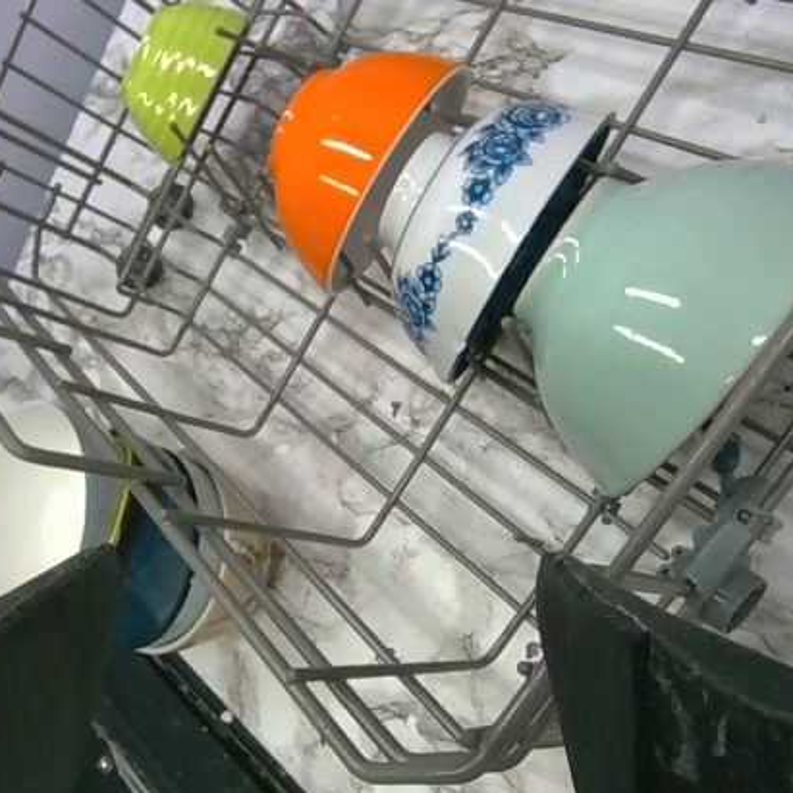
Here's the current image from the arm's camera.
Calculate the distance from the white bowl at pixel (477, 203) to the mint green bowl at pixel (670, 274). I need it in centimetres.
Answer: I get 7.5 cm.
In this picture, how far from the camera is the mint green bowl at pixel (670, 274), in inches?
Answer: I'd say 8.1 in.
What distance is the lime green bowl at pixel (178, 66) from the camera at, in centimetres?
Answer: Approximately 44.3 cm.
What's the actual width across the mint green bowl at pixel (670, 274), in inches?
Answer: 3.8 in
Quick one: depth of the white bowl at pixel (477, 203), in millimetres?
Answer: The camera is 254 mm from the white bowl at pixel (477, 203).
